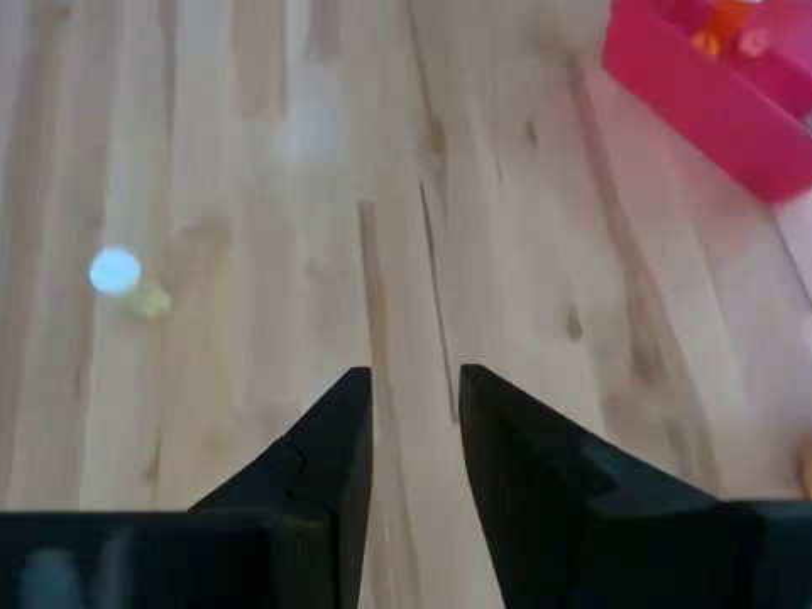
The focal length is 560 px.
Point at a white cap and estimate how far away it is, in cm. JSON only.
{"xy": [115, 264], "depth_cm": 30.2}
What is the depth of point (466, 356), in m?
0.338
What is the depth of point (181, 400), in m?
0.335
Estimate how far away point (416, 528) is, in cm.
30.5
